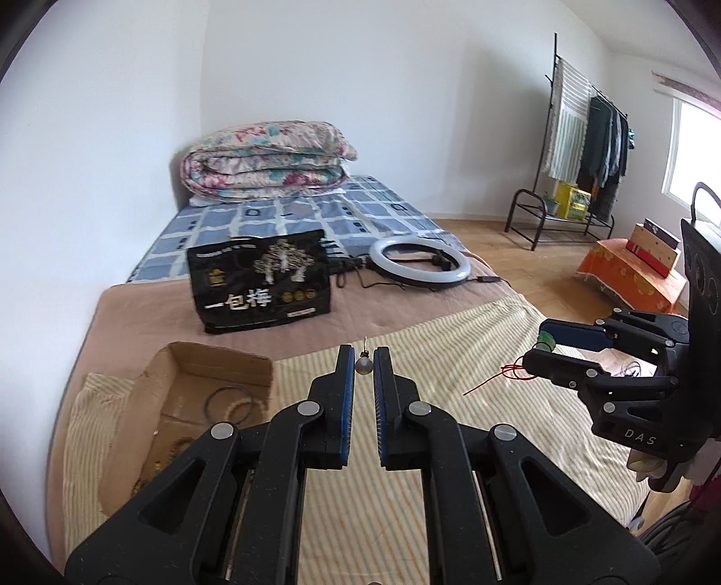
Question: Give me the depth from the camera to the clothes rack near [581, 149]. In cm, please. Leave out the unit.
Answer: 149

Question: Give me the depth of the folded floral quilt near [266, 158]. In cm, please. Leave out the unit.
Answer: 101

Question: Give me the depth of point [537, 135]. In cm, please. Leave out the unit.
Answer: 180

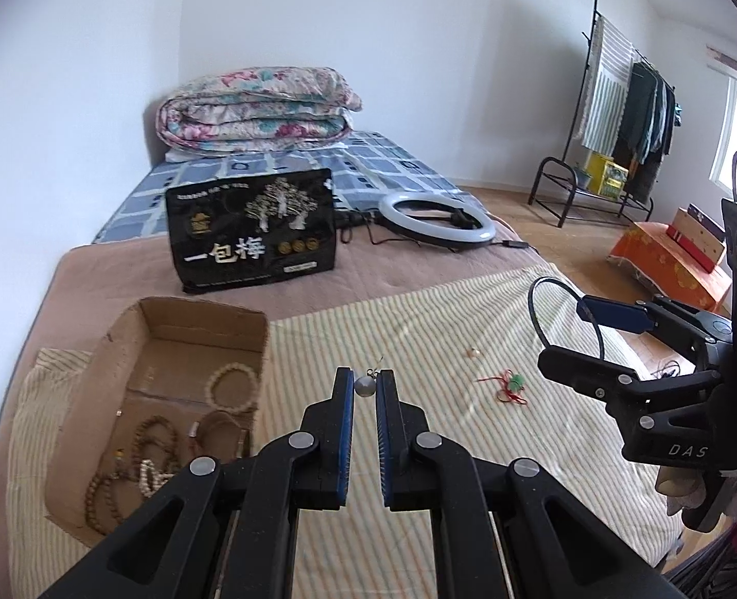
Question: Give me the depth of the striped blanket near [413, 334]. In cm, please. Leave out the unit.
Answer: 39

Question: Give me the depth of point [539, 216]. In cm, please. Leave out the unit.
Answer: 177

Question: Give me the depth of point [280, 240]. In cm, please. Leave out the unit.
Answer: 42

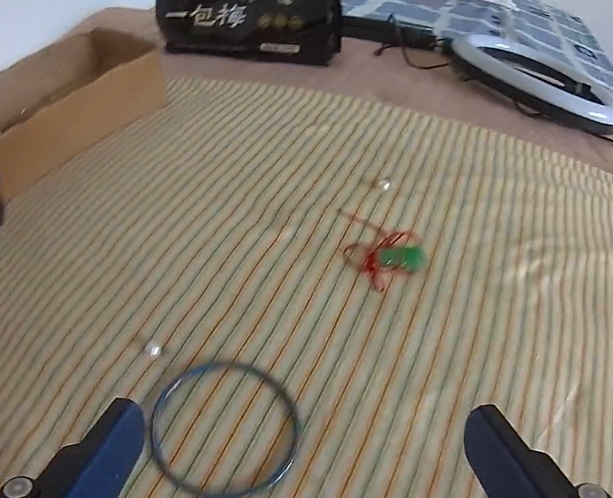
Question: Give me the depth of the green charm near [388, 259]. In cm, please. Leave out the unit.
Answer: 25

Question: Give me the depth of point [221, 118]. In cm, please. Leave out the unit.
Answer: 36

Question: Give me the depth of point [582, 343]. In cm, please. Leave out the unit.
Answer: 21

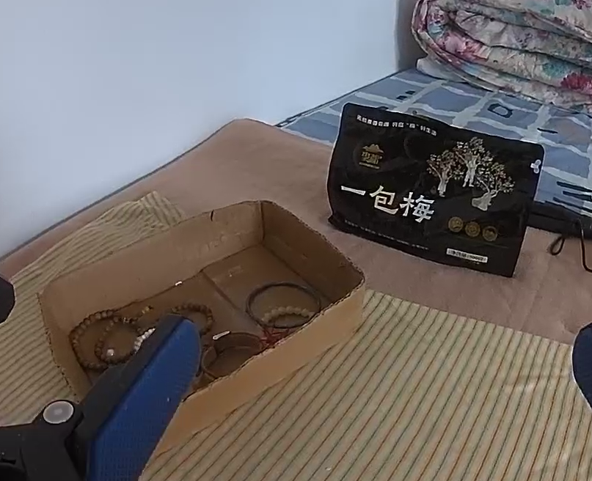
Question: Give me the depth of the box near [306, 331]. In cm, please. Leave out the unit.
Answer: 35

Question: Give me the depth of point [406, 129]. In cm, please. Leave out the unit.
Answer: 48

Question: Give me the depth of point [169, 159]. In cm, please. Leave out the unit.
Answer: 70

